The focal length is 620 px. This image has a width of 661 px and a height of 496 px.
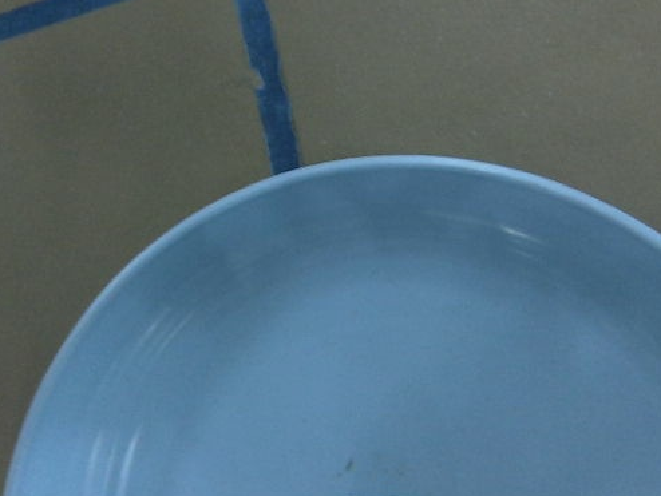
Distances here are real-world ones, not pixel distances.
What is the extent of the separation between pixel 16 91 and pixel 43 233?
49mm

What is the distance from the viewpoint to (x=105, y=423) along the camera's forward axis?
0.17 meters

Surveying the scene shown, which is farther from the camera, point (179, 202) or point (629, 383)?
point (179, 202)

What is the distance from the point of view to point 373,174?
0.495 ft

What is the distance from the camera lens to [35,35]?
0.20 metres

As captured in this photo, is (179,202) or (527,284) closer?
(527,284)

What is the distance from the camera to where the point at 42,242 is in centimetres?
19.5

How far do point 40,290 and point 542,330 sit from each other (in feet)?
0.49

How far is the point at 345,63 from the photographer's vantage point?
0.18m

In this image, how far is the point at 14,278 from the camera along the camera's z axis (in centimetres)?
19.5

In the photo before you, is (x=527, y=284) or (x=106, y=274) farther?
(x=106, y=274)

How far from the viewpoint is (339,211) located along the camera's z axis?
0.524 ft

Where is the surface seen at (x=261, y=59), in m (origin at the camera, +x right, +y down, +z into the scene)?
(-0.021, -0.058, 0.187)

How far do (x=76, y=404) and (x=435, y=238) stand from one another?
0.10 metres

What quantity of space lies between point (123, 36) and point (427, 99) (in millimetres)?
99

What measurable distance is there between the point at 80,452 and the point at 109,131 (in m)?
0.10

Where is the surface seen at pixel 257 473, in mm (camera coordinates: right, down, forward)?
(-20, 61, 171)

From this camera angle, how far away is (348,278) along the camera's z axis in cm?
16.9

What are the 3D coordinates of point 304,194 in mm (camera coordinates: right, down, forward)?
(-7, -14, 156)

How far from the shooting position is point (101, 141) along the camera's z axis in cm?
19.4

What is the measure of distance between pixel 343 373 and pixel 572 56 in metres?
0.11
